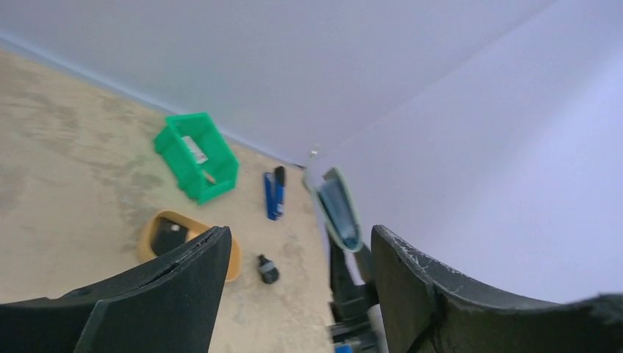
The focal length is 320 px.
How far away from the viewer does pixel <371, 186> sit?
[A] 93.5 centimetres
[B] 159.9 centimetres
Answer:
A
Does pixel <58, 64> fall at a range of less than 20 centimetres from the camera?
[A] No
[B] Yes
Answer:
A
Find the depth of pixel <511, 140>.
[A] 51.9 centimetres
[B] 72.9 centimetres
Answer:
B
